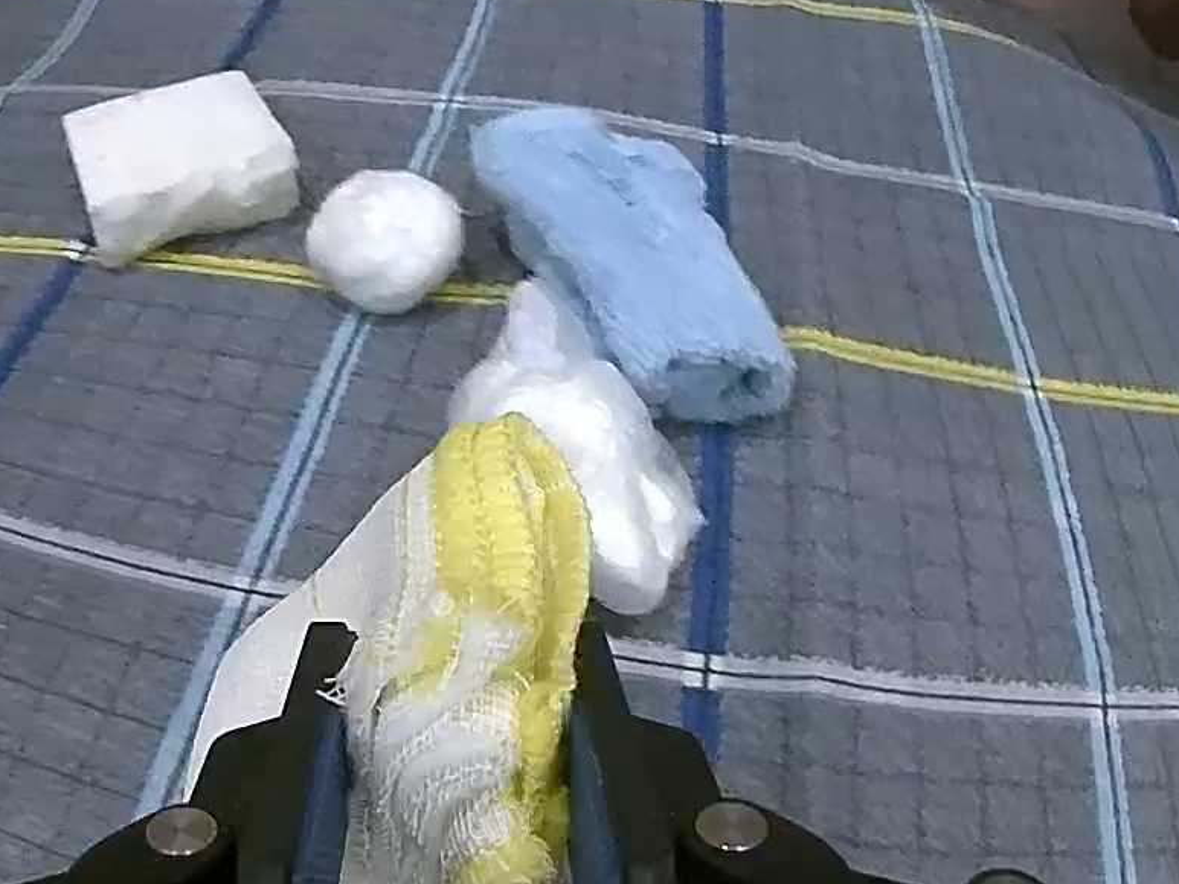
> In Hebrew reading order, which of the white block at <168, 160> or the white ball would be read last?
the white block
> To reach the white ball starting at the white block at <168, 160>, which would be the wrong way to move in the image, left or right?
left
